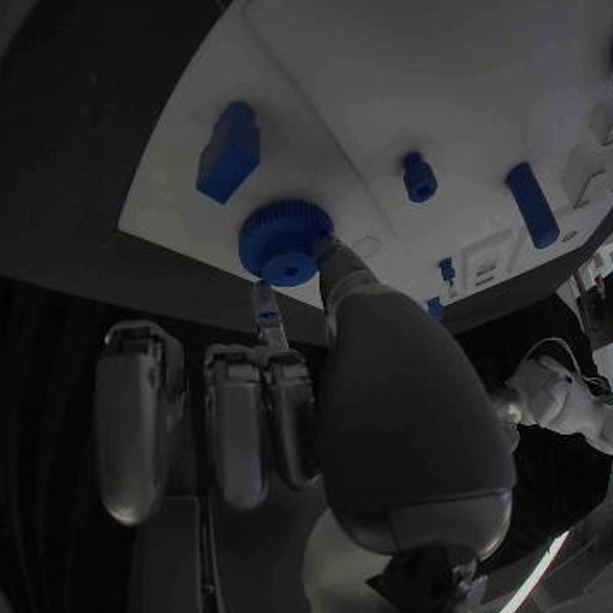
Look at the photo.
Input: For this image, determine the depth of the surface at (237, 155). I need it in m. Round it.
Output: 0.06 m or so.
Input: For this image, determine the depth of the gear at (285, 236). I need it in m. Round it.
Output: 0.12 m or so.
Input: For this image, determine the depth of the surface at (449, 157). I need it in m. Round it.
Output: 0.09 m or so.
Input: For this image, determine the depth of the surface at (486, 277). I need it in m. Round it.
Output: 0.23 m or so.
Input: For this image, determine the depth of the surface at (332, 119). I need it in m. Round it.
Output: 0.07 m or so.
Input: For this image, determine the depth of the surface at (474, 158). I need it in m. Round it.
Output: 0.08 m or so.
